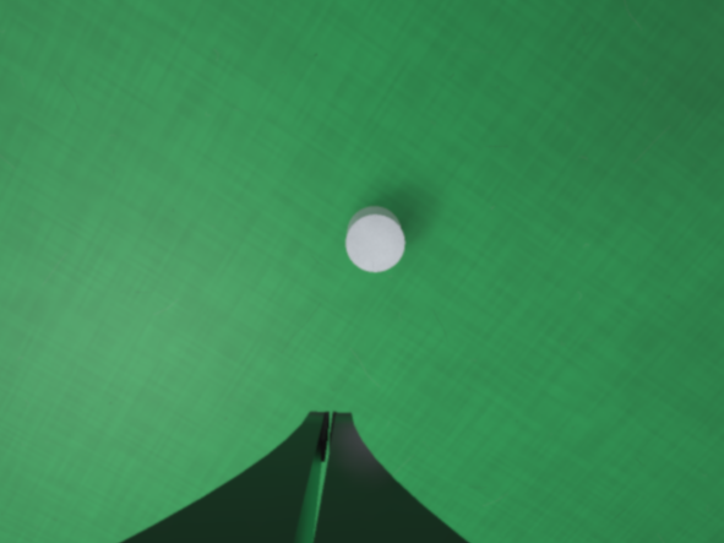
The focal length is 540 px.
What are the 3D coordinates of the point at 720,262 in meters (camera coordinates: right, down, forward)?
(0.178, -0.004, 0.272)

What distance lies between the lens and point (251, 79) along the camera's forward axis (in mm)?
247

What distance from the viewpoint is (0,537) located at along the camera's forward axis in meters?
0.317

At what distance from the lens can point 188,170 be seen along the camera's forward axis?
0.849 feet

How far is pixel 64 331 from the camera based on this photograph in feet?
0.924

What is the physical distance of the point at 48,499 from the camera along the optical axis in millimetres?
310

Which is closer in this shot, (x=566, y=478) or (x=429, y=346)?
(x=429, y=346)

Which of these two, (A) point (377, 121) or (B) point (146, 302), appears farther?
(B) point (146, 302)

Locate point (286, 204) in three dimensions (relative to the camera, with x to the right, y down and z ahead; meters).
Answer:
(-0.037, -0.033, 0.263)

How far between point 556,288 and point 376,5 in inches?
6.29

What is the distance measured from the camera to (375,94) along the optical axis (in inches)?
9.82

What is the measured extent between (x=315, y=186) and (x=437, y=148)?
0.061 meters

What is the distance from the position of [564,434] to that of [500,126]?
0.552 feet

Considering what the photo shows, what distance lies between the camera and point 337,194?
26.2 cm

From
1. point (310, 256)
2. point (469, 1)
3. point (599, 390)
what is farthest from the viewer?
point (599, 390)

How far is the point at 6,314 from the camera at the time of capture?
27.9 centimetres

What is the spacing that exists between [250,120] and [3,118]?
0.380 feet

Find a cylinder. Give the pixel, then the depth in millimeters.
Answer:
(375, 239), 245 millimeters
